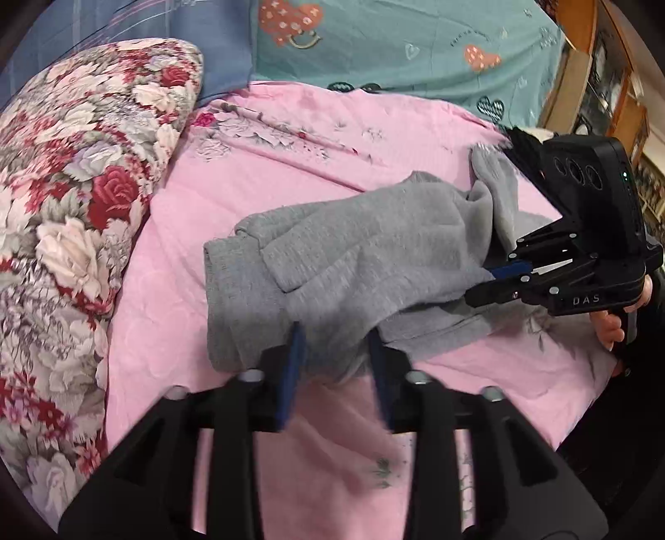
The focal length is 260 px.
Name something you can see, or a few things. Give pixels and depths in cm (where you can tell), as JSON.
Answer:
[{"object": "blue cloth", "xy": [124, 25]}, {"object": "pink sheet", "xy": [201, 201], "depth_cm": 26.4}, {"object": "floral quilt", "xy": [70, 199]}, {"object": "teal cloth", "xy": [415, 45]}, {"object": "grey pants", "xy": [353, 258]}]

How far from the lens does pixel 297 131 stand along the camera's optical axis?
0.379 meters

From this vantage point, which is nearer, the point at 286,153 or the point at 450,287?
the point at 450,287

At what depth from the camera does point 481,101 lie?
0.681 meters

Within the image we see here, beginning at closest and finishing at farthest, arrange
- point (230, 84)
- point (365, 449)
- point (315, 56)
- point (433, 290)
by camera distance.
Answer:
point (365, 449)
point (433, 290)
point (230, 84)
point (315, 56)

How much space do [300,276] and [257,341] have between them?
5.0 centimetres

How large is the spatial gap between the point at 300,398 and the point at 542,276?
18.3 centimetres

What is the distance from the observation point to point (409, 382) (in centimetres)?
7.6

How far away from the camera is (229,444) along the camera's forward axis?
0.048 m

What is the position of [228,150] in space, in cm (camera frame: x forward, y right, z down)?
(33.4, -15.6, -16.9)

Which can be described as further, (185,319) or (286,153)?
(286,153)

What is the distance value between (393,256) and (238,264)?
10.5 cm

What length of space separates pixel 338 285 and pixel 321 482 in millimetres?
121

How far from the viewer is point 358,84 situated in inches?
21.73

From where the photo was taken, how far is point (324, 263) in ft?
0.575

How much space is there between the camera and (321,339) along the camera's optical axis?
0.125 meters

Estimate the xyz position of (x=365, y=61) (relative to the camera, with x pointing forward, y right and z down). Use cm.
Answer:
(51.6, 8.8, -53.4)

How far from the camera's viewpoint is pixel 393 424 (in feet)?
0.210
